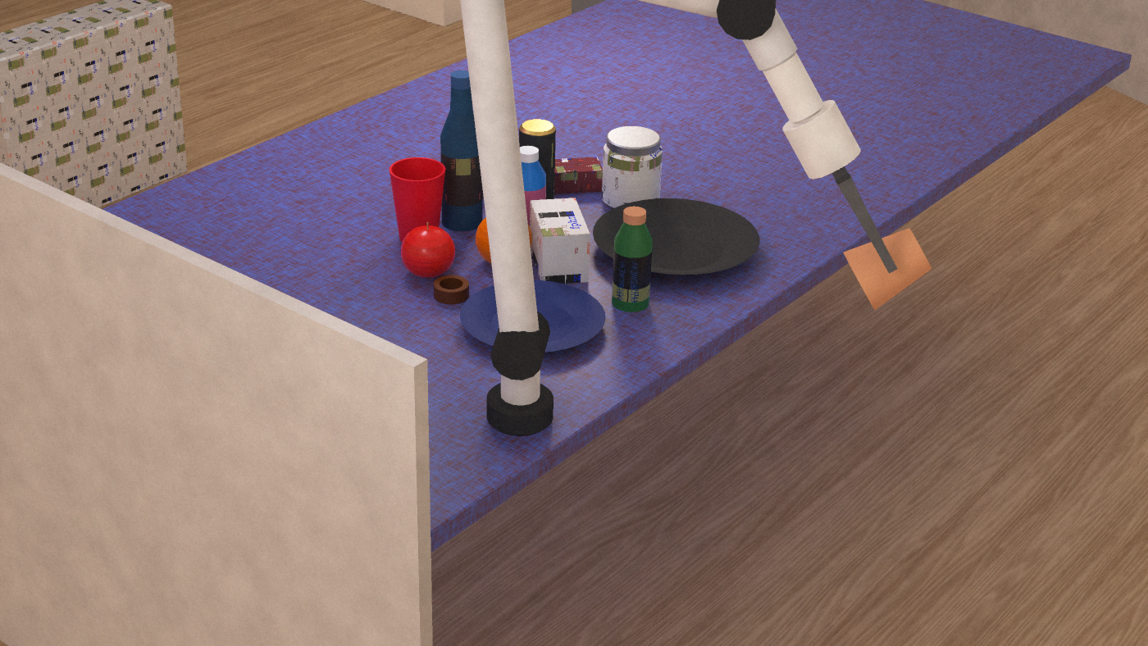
Question: What's the depth to the spot at pixel x=425, y=208?
Answer: 2.44 metres

Question: The spot at pixel x=37, y=39 closer than the box seen at x=559, y=240? (yes/no)
Answer: no

Question: I want to know how far the cup seen at x=877, y=271 is from the camera.
Answer: 1.90 metres

Question: does the camera sit more than 5.4 metres from the bottle seen at x=461, y=160
(yes/no)
Answer: no

Question: I'm wondering how far the bottle seen at x=461, y=160 is from the box seen at x=559, y=240.
Answer: 0.21 metres

Question: Compare the depth of the spot at pixel x=609, y=195 and the spot at pixel x=494, y=377; which is closer to the camera?
Answer: the spot at pixel x=494, y=377

